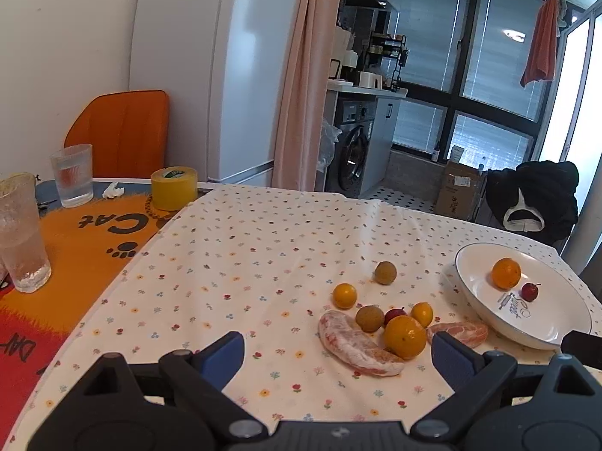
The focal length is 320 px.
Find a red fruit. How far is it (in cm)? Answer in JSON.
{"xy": [529, 291], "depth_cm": 37.6}
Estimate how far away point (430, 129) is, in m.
2.635
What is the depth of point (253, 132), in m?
1.020
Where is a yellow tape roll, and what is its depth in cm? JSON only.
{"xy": [174, 185], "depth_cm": 43.2}
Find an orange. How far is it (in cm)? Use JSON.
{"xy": [405, 336], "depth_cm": 26.3}
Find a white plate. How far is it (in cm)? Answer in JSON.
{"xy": [538, 324], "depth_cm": 34.0}
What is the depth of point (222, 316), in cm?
28.3
